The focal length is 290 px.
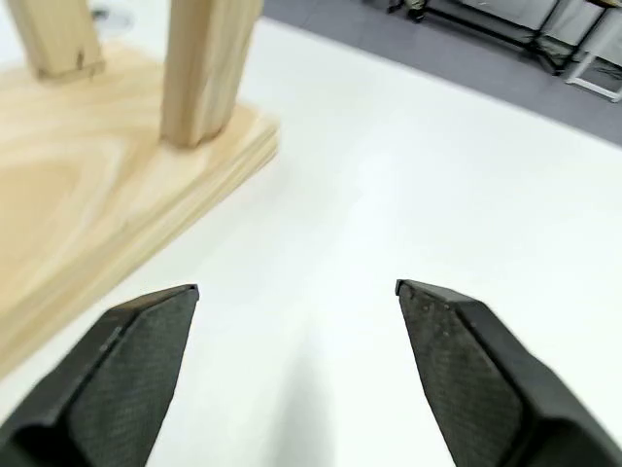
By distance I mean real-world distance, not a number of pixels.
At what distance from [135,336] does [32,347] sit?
3.81 inches

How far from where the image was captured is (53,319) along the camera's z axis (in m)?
0.127

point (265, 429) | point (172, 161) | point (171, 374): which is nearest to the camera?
point (171, 374)

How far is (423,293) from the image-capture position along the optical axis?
8.3cm

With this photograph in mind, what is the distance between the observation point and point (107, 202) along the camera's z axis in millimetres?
146

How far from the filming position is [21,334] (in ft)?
0.384

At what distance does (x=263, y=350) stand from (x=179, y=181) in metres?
0.103

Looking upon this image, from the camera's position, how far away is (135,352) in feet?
0.214

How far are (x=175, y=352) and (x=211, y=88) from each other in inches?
5.48

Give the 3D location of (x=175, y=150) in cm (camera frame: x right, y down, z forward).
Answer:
(-7.8, -6.4, 17.6)

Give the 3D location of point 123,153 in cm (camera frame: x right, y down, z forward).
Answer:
(-10.4, -5.9, 16.7)

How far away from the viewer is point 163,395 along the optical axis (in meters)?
0.079

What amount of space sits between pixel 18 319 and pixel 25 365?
0.020 meters

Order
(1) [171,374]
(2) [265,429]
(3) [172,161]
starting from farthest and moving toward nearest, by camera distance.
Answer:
(3) [172,161]
(2) [265,429]
(1) [171,374]

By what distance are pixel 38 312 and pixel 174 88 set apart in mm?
123

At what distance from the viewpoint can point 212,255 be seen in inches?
6.45

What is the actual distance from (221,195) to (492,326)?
0.539 feet

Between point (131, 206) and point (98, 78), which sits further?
point (98, 78)

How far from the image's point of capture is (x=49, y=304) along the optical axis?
0.123 metres

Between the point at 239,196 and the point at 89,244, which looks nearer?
the point at 89,244

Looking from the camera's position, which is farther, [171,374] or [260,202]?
[260,202]

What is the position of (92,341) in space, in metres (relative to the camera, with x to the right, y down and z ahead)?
(-0.044, 0.017, 0.061)

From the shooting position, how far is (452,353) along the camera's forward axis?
6.8 centimetres
